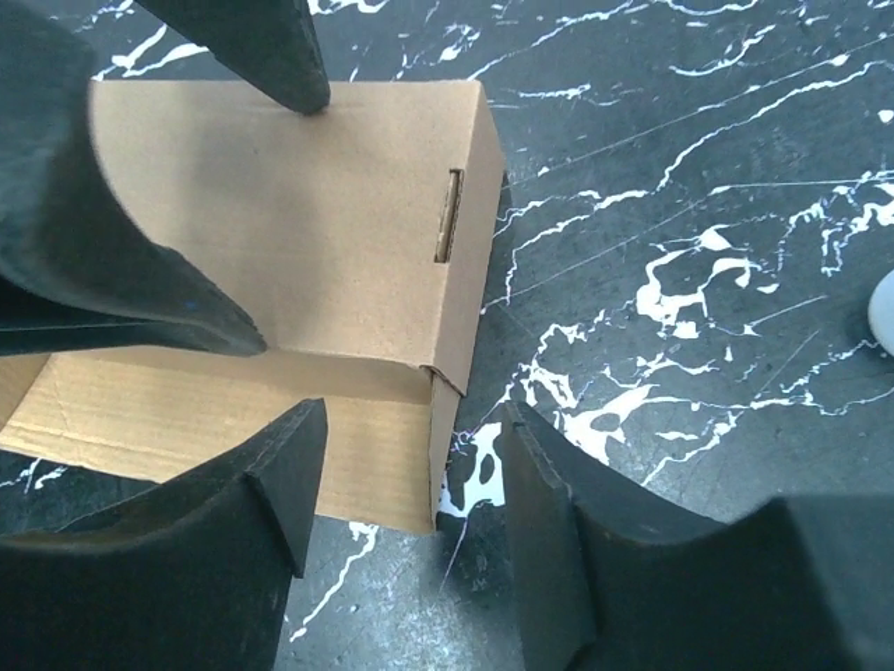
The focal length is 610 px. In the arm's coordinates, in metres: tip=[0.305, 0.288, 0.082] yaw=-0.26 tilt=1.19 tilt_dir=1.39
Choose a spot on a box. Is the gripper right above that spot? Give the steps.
Box: pixel (327, 210)
Spot straight below the gripper: (442, 439)
Gap right in the picture ≈ -0.029 m
Gap up in the picture ≈ 0.066 m
Picture right, in the arm's axes = (cos(yaw), sin(yaw)) = (cos(-0.26), sin(-0.26)) = (0.966, -0.257)
Picture up, in the arm's axes = (-sin(yaw), cos(yaw)) = (0.257, 0.966)
Move = gap right · picture right + gap up · picture up = -0.029 · (0.966, -0.257) + 0.066 · (0.257, 0.966) = (-0.011, 0.071) m
Goal = tip + move = (0.305, 0.288) + (-0.011, 0.071) = (0.294, 0.359) m
Length of the move = √((-0.011)² + 0.071²) = 0.072 m
Lined up (within 0.02 m)? 0.072 ≥ 0.02, so no
